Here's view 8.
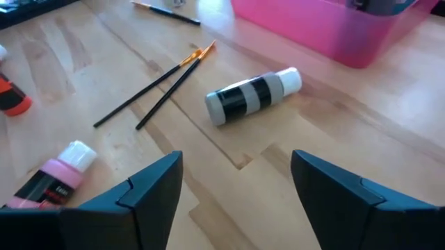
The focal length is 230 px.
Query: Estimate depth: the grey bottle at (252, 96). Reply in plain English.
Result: Depth: 22.2 centimetres.
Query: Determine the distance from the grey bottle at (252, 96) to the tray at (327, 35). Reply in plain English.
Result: I get 13.0 centimetres.
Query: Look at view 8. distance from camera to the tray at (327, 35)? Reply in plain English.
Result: Estimated at 26.5 centimetres.
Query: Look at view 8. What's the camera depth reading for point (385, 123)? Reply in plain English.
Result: It's 21.5 centimetres away.
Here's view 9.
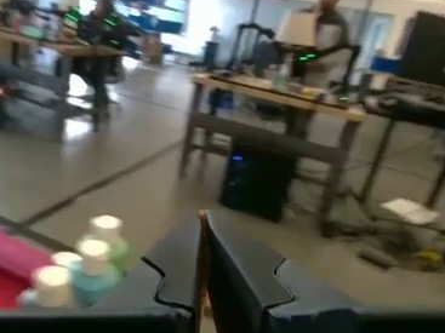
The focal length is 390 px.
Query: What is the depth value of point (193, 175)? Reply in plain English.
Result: 335.0 centimetres, roughly.
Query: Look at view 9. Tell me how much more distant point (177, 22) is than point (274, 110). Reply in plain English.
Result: It's 129.2 centimetres farther away.
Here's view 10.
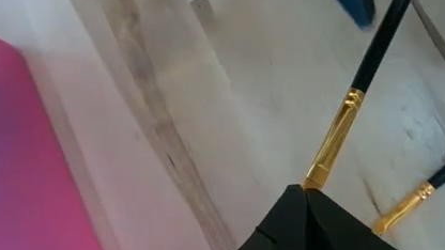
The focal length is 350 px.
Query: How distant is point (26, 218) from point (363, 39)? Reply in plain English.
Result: Estimated: 15.9 centimetres.
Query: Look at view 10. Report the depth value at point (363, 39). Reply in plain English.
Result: 14.3 centimetres.
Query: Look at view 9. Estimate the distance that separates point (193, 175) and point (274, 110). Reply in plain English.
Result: Best guess: 96.3 centimetres.
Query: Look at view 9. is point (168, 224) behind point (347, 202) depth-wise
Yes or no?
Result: no
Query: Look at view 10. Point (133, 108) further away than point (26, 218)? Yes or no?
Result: yes
